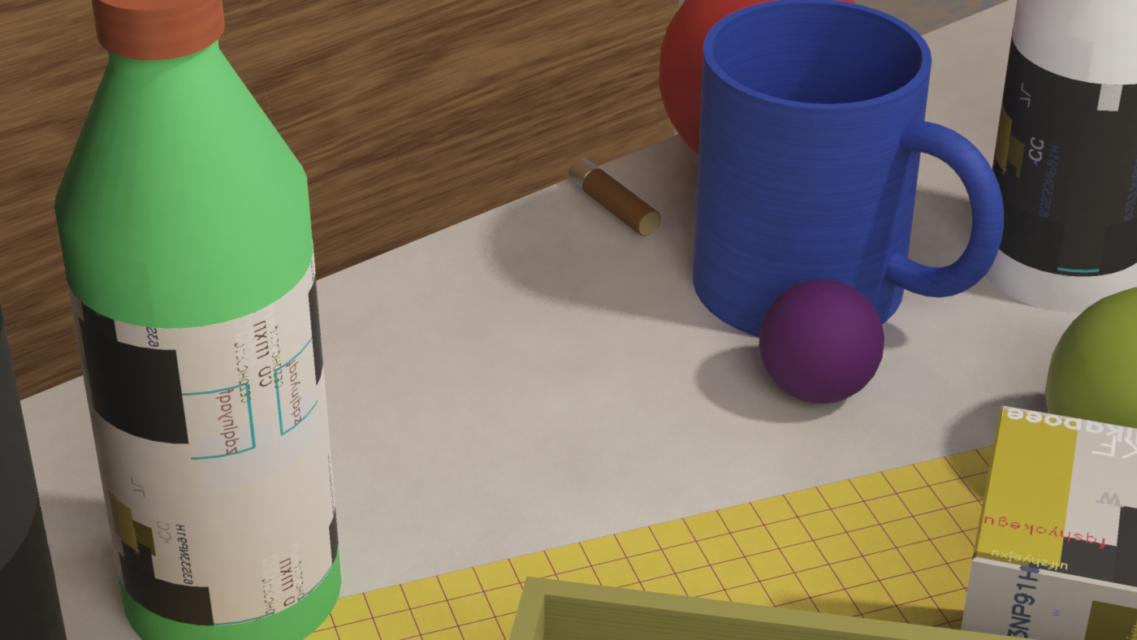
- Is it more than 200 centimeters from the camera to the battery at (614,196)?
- no
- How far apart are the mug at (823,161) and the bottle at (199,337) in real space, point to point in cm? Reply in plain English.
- approx 23.0 centimeters
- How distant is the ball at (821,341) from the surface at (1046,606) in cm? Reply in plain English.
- Somewhere around 15.9 centimeters.
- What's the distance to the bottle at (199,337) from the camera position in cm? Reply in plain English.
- Its depth is about 50.3 centimeters.
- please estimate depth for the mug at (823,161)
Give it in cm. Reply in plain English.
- The depth is 64.8 centimeters.
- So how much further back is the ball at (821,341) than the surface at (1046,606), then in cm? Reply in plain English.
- Estimated 14.2 centimeters.
